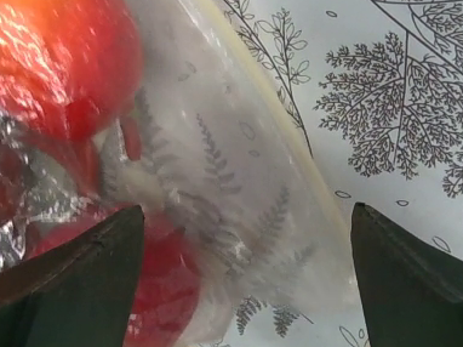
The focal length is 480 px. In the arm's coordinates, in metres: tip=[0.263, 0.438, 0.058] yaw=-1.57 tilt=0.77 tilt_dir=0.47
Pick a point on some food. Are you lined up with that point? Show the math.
Food: at (166, 301)
Where the gripper would land if lowered straight down: (289, 185)
Gap right in the image: about -0.037 m
Gap up in the image: about -0.042 m
Image right, in the arm's axes = (cos(yaw), sin(yaw)) = (cos(-1.57), sin(-1.57)) = (0.001, -1.000)
Image up, in the arm's axes = (-sin(yaw), cos(yaw)) = (1.000, 0.001)
Move = gap right * image right + gap up * image up = -0.037 * (0.001, -1.000) + (-0.042) * (1.000, 0.001) = (-0.042, 0.037) m
Goal = tip + move = (0.263, 0.438) + (-0.042, 0.037) = (0.221, 0.475) m
Distance to move = sqrt((-0.042)^2 + 0.037^2) = 0.056 m
Lined up (within 0.02 m)? 0.056 >= 0.02, so no
